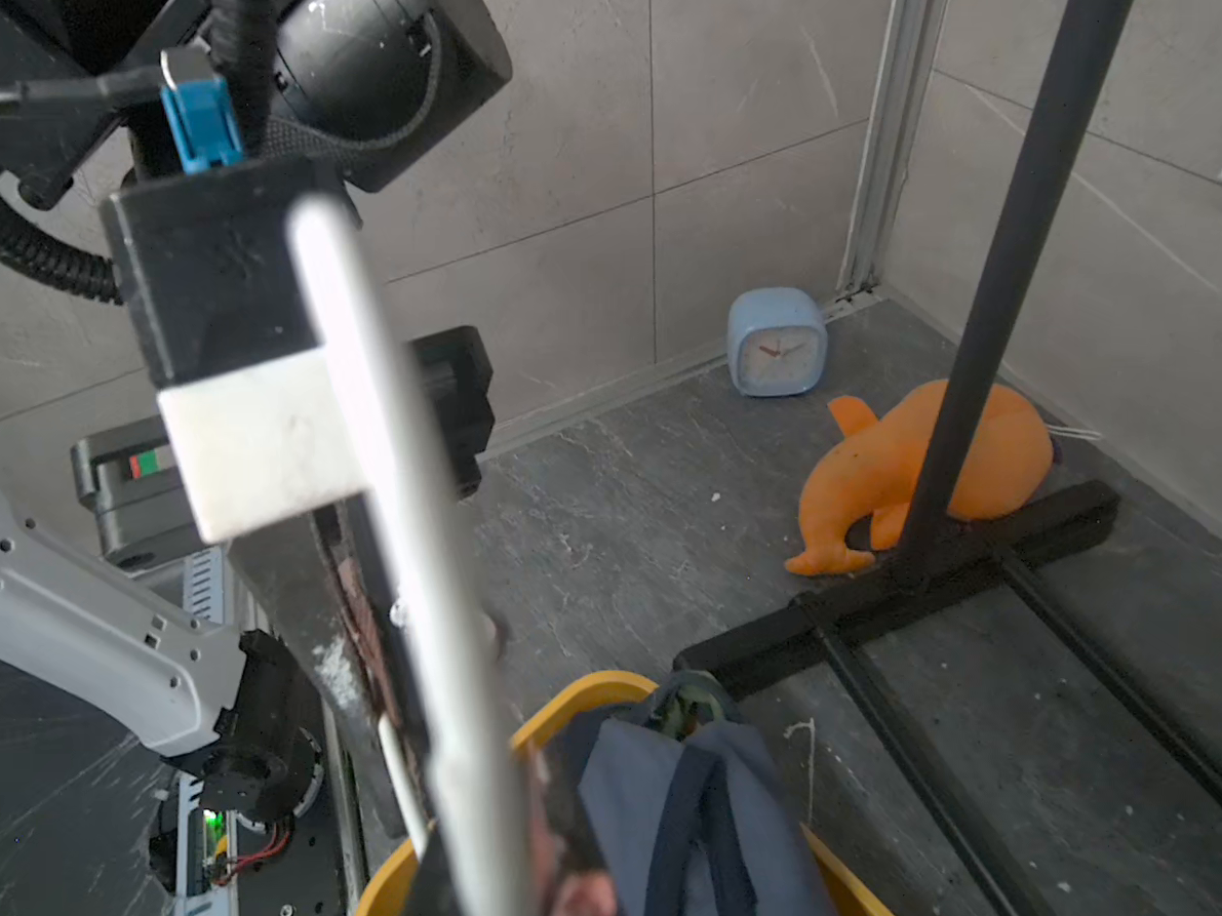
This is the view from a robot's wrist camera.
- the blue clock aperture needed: 94 millimeters
